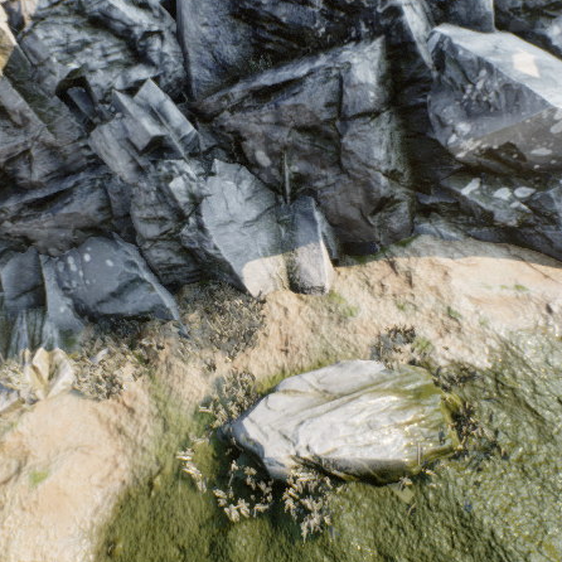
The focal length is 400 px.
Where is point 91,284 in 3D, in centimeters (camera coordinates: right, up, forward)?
(-485, -3, 1034)

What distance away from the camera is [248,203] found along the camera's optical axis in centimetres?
964

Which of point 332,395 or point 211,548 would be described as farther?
point 332,395

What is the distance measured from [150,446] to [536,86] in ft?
34.8

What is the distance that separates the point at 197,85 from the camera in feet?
29.3

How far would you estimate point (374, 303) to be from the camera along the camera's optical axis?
9.20m

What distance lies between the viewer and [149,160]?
8986 millimetres

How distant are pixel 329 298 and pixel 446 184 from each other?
4088 mm

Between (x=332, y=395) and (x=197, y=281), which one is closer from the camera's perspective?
(x=332, y=395)

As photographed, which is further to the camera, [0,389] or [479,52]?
[0,389]

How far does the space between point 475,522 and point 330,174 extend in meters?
6.87

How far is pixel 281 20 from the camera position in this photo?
27.7 ft

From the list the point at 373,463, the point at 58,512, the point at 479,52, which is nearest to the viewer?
the point at 373,463

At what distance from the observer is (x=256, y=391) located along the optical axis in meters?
8.51

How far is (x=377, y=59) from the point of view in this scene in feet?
26.6

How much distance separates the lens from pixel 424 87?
8.61 meters

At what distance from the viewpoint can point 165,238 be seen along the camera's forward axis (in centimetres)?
961

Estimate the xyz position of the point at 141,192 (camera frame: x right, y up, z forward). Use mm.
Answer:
(-3206, 2077, 9102)

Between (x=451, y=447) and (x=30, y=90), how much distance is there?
424 inches

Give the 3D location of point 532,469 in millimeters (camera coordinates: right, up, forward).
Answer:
(4010, -2962, 6775)

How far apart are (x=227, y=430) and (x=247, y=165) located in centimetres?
588

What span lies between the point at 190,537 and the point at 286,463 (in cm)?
199

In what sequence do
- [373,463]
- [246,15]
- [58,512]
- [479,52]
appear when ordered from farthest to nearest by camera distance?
[246,15] → [479,52] → [58,512] → [373,463]
